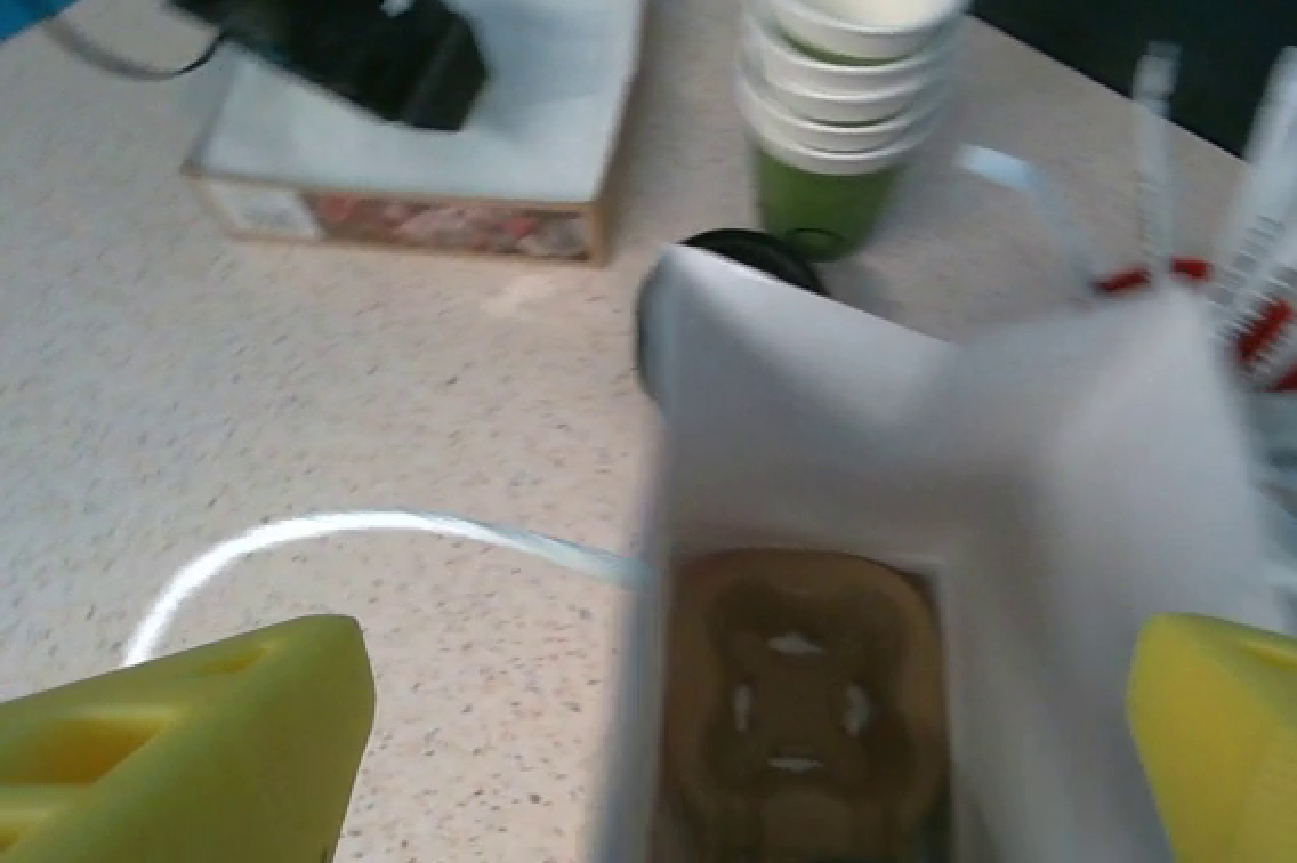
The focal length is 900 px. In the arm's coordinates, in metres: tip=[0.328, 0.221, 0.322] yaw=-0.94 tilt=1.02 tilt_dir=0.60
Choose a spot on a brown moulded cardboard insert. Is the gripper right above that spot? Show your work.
Brown moulded cardboard insert: at (788, 697)
Going straight down, the gripper lands at: (714, 824)
Error right in the picture ≈ 0.032 m
Error up in the picture ≈ 0.050 m
Picture right, in the arm's axes = (cos(yaw), sin(yaw)) = (cos(-0.94), sin(-0.94)) = (0.590, -0.808)
Picture up, in the arm's axes = (-sin(yaw), cos(yaw)) = (0.808, 0.590)
Move = error right · picture right + error up · picture up = 0.032 · (0.590, -0.808) + 0.050 · (0.808, 0.590) = (0.059, 0.004) m
Goal = tip + move = (0.328, 0.221) + (0.059, 0.004) = (0.387, 0.225) m
Length of the move = √(0.059² + 0.004²) = 0.059 m
Lined up (within 0.02 m)? 0.059 ≥ 0.02, so no
